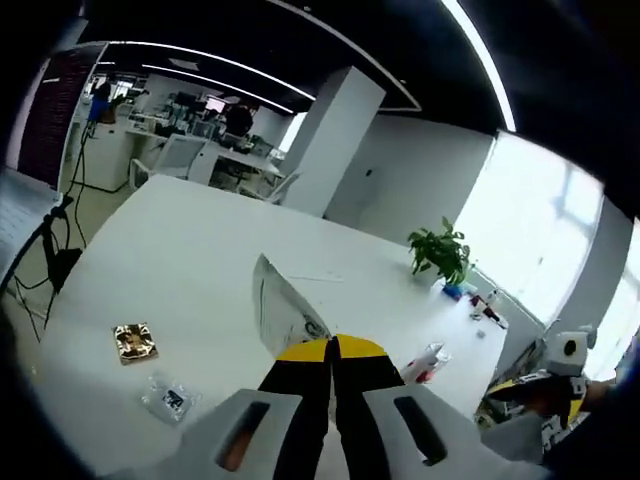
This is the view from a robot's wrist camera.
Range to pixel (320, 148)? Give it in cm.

around 284.5 cm

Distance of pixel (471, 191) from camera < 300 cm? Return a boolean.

true

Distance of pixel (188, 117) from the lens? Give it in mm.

around 3338 mm

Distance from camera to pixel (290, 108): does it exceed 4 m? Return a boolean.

true

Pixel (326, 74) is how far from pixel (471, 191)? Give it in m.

around 3.337 m

